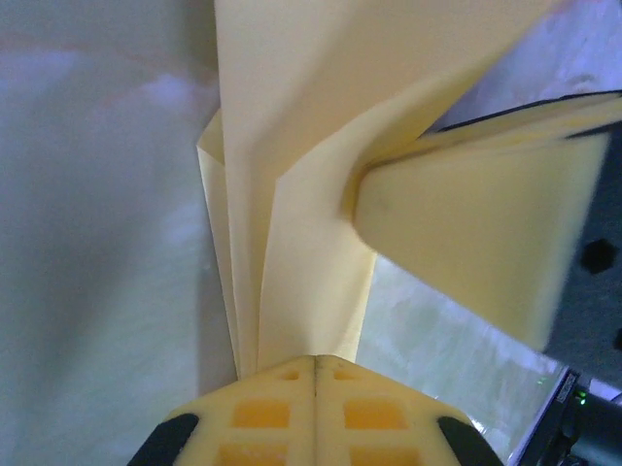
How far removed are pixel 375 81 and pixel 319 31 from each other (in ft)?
0.061

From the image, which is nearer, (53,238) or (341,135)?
(53,238)

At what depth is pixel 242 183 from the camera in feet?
0.237

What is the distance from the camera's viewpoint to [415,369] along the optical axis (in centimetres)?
13.7

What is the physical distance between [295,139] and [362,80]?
0.074 feet

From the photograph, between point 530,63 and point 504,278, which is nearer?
point 504,278

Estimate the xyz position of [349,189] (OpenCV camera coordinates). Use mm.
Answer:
(9, -10, 89)

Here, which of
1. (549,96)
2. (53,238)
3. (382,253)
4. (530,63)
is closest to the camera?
(53,238)

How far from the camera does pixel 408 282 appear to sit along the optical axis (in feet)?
0.398

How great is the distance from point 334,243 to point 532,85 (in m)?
0.133

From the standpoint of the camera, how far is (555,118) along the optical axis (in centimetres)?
7.0

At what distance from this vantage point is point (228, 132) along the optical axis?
68 mm

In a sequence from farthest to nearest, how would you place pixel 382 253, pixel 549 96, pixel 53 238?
pixel 549 96 → pixel 382 253 → pixel 53 238

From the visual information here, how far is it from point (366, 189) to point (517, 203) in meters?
0.029

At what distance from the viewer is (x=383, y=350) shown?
0.119m

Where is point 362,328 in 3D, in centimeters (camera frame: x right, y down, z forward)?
(1.5, 2.7, 10.8)

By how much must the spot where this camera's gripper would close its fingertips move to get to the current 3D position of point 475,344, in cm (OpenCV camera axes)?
(7.5, 2.2, 8.0)

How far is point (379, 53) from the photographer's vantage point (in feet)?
0.292

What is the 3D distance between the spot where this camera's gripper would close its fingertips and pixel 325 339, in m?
0.004

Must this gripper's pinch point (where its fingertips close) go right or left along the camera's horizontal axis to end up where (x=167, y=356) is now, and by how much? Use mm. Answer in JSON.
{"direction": "left", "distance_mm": 27}

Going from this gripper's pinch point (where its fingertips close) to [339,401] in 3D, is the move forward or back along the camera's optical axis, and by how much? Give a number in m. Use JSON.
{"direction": "back", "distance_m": 0.026}

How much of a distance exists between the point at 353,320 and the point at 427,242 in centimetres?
4.0

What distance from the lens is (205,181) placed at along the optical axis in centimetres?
6.6

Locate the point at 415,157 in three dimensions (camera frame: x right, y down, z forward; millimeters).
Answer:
(20, -15, 74)

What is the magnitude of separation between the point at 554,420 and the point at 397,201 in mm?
362

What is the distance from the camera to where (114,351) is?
0.061 meters
